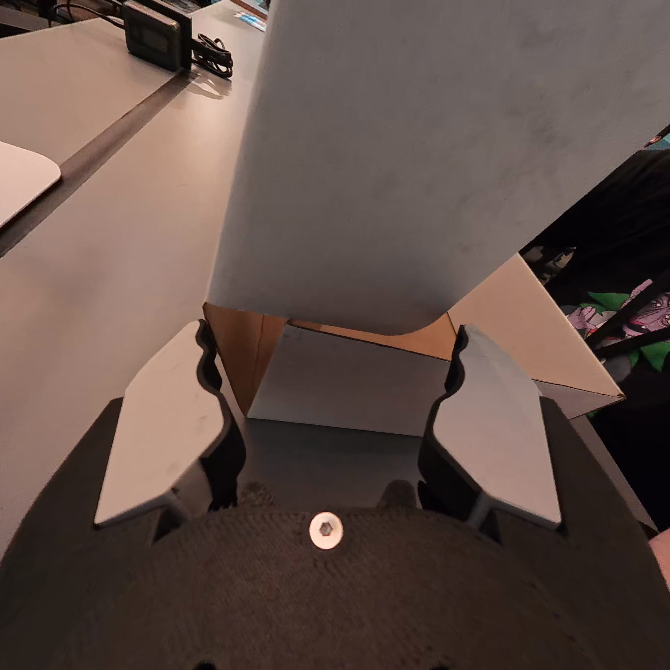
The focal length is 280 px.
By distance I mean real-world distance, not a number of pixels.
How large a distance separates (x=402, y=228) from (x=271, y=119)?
0.05 meters

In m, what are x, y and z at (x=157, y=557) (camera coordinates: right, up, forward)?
(-0.029, -0.037, 0.047)

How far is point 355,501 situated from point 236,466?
137 millimetres

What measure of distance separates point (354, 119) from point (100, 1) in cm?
360.1

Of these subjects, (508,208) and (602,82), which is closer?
(602,82)

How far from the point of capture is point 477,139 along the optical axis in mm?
71

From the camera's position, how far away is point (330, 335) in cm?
12.2

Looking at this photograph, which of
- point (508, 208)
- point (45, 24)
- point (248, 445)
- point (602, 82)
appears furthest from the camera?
point (45, 24)

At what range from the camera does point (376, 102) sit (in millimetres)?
62

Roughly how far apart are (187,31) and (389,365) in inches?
27.88

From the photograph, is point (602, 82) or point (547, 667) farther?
point (602, 82)

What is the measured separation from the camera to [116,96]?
0.37 meters

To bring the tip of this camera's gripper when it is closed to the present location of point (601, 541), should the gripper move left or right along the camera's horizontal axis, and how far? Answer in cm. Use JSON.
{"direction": "right", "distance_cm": 5.0}

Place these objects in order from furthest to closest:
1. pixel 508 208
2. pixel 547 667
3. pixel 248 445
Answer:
pixel 248 445 > pixel 508 208 > pixel 547 667

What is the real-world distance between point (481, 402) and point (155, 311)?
0.22 metres

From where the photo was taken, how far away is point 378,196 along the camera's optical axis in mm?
79

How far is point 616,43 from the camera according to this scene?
59 millimetres

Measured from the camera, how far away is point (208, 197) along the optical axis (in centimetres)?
31.7

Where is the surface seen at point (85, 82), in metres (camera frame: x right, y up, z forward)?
(-0.320, 0.324, 0.361)

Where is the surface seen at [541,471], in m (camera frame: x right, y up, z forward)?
(0.046, -0.031, 0.063)

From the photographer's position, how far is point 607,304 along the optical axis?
0.44 m

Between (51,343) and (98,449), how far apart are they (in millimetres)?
153

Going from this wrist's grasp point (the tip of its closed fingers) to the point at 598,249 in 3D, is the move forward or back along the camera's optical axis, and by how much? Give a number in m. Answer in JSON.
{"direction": "forward", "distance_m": 0.318}

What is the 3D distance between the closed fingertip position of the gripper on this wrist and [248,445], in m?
0.10

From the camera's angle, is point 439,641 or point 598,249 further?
point 598,249

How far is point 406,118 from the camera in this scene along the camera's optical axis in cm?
6.5

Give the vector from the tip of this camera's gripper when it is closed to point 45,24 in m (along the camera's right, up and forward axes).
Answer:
(-0.620, 0.655, 0.458)
